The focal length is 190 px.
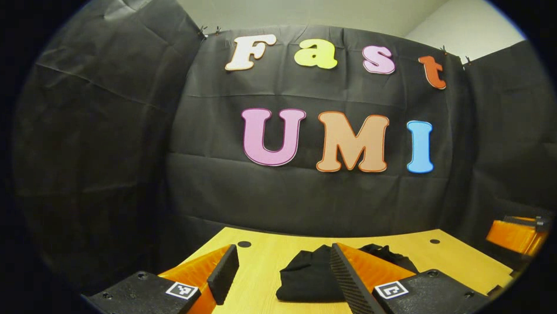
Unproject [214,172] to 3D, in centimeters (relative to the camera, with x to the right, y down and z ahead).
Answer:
(-32.0, 8.6, 88.2)

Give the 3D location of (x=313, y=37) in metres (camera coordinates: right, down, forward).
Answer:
(0.201, -0.806, 0.872)

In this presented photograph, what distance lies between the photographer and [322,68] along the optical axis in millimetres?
847

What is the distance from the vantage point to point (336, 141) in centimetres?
79.9

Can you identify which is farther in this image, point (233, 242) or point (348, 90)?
point (348, 90)

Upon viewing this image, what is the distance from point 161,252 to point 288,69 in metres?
1.338

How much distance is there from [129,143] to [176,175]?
369 millimetres

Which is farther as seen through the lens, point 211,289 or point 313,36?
point 313,36

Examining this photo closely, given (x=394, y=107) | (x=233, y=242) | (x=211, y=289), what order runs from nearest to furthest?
1. (x=211, y=289)
2. (x=233, y=242)
3. (x=394, y=107)

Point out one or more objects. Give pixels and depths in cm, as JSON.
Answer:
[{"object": "black garment", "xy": [310, 284], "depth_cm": 38.8}]

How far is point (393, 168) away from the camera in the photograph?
0.738 m

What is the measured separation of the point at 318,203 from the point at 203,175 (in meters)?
0.584

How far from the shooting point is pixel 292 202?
0.808 metres

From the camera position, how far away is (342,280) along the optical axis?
91 millimetres

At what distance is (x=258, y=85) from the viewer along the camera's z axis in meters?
0.902

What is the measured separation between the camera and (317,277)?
0.421 meters

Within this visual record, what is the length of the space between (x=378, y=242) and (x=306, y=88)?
879mm

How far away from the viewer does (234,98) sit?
917 millimetres
